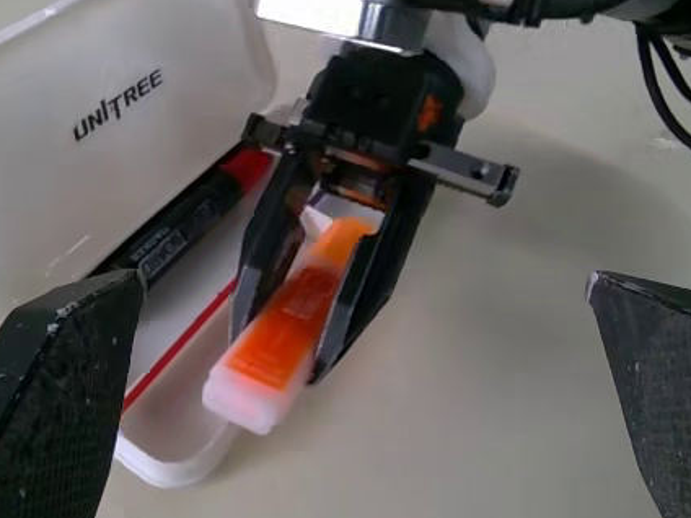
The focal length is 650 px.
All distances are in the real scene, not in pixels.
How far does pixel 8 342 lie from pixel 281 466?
7.20 inches

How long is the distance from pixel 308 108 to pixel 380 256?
58 mm

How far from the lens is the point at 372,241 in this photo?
217 millimetres

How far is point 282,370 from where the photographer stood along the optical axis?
0.202m

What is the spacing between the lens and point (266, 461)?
237mm

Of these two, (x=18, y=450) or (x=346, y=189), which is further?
(x=346, y=189)

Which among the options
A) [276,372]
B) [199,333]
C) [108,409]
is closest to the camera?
[108,409]

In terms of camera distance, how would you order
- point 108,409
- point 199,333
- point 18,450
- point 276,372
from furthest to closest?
point 199,333, point 276,372, point 108,409, point 18,450

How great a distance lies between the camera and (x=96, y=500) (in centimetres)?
7.9

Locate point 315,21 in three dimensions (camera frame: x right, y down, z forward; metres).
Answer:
(-0.008, -0.062, 0.167)

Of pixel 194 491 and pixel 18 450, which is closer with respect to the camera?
pixel 18 450

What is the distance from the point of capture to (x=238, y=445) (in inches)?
9.40

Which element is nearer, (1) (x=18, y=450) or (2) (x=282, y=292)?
(1) (x=18, y=450)

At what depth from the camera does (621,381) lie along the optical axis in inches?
3.76

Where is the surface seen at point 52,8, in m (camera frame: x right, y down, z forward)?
(-0.107, -0.092, 0.228)

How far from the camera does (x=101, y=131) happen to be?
258 millimetres

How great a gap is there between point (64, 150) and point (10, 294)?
0.193 feet

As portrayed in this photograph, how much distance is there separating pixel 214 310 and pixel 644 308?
0.189 meters

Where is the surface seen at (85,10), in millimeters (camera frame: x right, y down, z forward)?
(-100, -96, 240)

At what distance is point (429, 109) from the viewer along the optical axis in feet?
0.717

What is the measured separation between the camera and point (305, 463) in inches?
9.47

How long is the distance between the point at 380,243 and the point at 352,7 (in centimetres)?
8.0

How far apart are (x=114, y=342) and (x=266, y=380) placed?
11.6 cm
